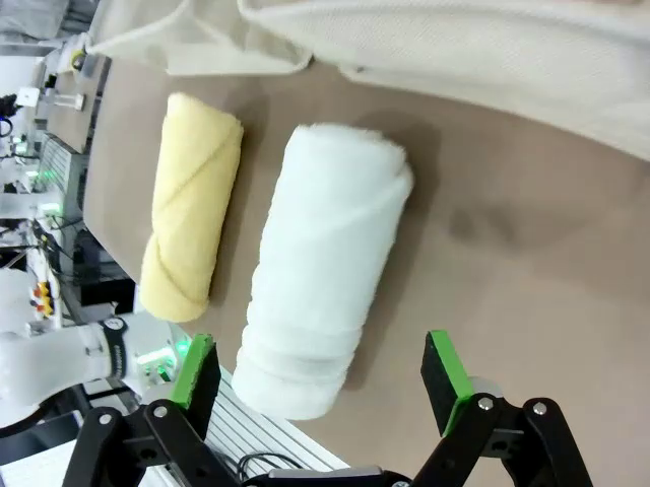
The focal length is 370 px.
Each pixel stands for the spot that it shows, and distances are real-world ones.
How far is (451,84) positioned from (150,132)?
17.07 inches

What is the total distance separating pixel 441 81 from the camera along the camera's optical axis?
0.210 meters

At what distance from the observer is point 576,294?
0.189m

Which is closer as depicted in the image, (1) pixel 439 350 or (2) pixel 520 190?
(1) pixel 439 350

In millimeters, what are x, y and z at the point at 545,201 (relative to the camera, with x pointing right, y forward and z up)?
(136, 199, 31)

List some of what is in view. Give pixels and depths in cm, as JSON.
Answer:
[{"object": "basket wall", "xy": [486, 51], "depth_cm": 13.5}, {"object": "yellow towel", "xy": [191, 233], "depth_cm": 32.6}, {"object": "white towel", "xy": [326, 275], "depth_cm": 22.2}]

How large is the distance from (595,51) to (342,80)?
8.56 inches

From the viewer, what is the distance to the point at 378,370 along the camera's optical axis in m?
0.275

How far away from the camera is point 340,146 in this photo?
0.687ft

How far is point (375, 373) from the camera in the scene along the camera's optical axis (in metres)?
0.276

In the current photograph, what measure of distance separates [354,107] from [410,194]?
8.6 centimetres

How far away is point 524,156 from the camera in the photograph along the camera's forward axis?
0.670 feet

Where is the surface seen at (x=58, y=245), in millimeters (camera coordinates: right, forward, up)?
(-1250, 1398, 29)

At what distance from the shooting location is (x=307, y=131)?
0.715 feet

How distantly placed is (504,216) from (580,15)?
0.490ft

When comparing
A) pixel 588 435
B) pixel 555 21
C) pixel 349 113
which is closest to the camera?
pixel 555 21

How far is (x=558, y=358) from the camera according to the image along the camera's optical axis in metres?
0.195

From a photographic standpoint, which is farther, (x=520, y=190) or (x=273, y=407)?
(x=273, y=407)
